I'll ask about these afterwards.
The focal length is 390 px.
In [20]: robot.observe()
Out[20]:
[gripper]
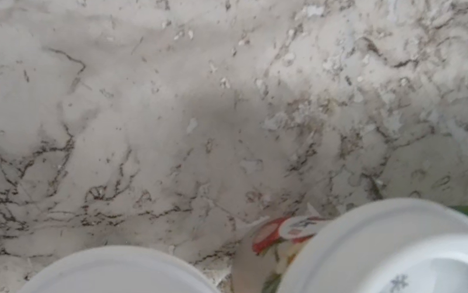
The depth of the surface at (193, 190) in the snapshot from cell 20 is 166 millimetres.
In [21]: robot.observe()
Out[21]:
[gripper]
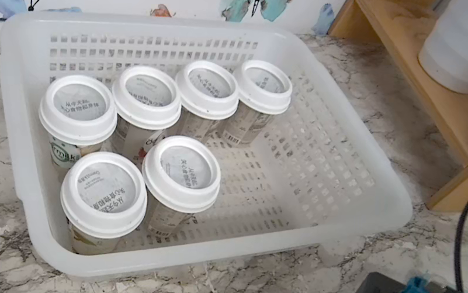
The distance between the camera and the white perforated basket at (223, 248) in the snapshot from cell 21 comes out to 284 millimetres.
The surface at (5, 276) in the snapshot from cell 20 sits 136 millimetres from the camera.
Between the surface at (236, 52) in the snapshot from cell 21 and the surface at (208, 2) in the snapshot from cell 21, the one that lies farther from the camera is the surface at (208, 2) in the snapshot from cell 21.
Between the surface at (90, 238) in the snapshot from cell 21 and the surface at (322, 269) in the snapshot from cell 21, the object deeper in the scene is the surface at (322, 269) in the snapshot from cell 21.
